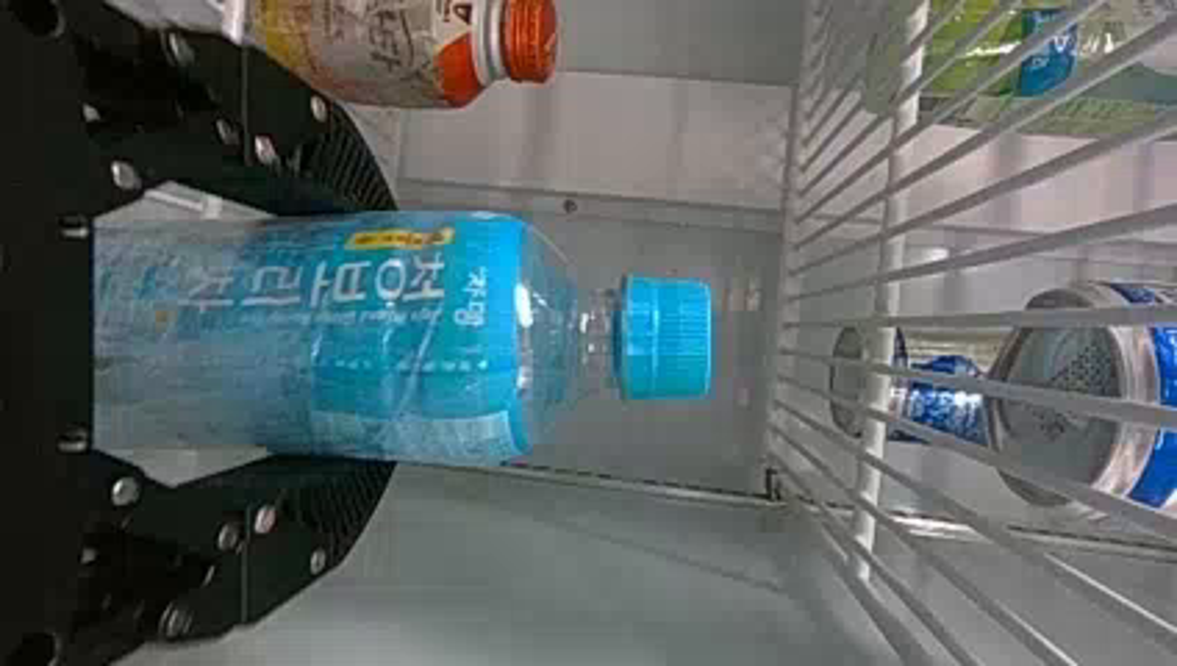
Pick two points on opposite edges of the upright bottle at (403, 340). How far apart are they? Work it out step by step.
Real size: about 6.2 cm
Edge pixels: (403, 215), (403, 459)
Apparent size = 459 - 215 = 244 px
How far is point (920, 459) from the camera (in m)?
0.41
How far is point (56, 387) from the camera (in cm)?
8.2
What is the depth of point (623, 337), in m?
0.15
